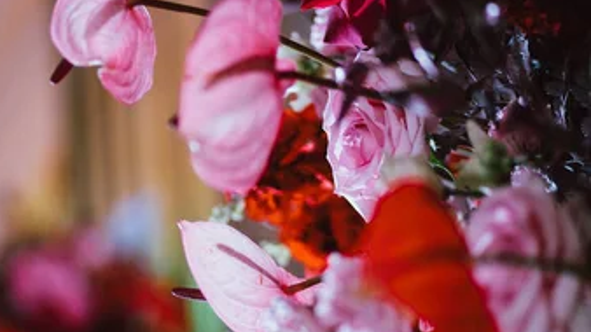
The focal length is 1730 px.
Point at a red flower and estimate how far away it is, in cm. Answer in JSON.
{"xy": [305, 194], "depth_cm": 102.5}
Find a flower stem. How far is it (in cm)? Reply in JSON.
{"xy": [207, 11], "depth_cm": 89.2}
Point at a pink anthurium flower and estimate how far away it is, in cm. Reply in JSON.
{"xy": [233, 88], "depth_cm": 82.0}
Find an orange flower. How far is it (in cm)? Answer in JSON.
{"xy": [429, 271], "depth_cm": 75.7}
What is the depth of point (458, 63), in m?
0.93
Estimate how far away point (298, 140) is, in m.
1.02
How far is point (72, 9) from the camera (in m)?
0.95
